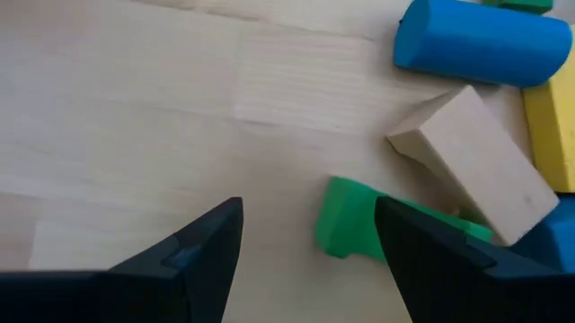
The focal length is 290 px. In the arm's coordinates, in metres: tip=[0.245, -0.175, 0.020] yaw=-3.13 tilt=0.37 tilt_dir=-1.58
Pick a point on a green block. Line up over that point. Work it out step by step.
Green block: at (346, 228)
Going straight down, the gripper lands at: (308, 199)
Error right in the image ≈ 0.013 m
Error up in the image ≈ -0.009 m
Image right, in the arm's axes = (cos(yaw), sin(yaw)) = (cos(-3.13), sin(-3.13)) = (-1.000, -0.012)
Image up, in the arm's axes = (-sin(yaw), cos(yaw)) = (0.012, -1.000)
Move = error right × image right + error up × image up = 0.013 × (-1.000, -0.012) + (-0.009) × (0.012, -1.000) = (-0.013, 0.009) m
New position = tip + move = (0.245, -0.175) + (-0.013, 0.009) = (0.232, -0.166) m
Length of the move = √((-0.013)² + 0.009²) = 0.016 m
Lined up before the move (within 0.02 m)? 0.016 < 0.02, so yes
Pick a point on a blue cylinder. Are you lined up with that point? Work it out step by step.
Blue cylinder: at (486, 40)
Going straight down, the gripper lands at: (308, 199)
Error right in the image ≈ 0.070 m
Error up in the image ≈ 0.066 m
Image right, in the arm's axes = (cos(yaw), sin(yaw)) = (cos(-3.13), sin(-3.13)) = (-1.000, -0.012)
Image up, in the arm's axes = (-sin(yaw), cos(yaw)) = (0.012, -1.000)
Move = error right × image right + error up × image up = 0.070 × (-1.000, -0.012) + 0.066 × (0.012, -1.000) = (-0.069, -0.067) m
New position = tip + move = (0.245, -0.175) + (-0.069, -0.067) = (0.176, -0.242) m
Length of the move = √((-0.069)² + (-0.067)²) = 0.096 m
Lined up (within 0.02 m)? 0.096 ≥ 0.02, so no
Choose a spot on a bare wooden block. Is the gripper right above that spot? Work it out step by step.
Bare wooden block: at (472, 161)
Going straight down, the gripper lands at: (308, 199)
Error right in the image ≈ 0.061 m
Error up in the image ≈ 0.017 m
Image right, in the arm's axes = (cos(yaw), sin(yaw)) = (cos(-3.13), sin(-3.13)) = (-1.000, -0.012)
Image up, in the arm's axes = (-sin(yaw), cos(yaw)) = (0.012, -1.000)
Move = error right × image right + error up × image up = 0.061 × (-1.000, -0.012) + 0.017 × (0.012, -1.000) = (-0.061, -0.018) m
New position = tip + move = (0.245, -0.175) + (-0.061, -0.018) = (0.184, -0.193) m
Length of the move = √((-0.061)² + (-0.018)²) = 0.064 m
Lined up (within 0.02 m)? 0.064 ≥ 0.02, so no
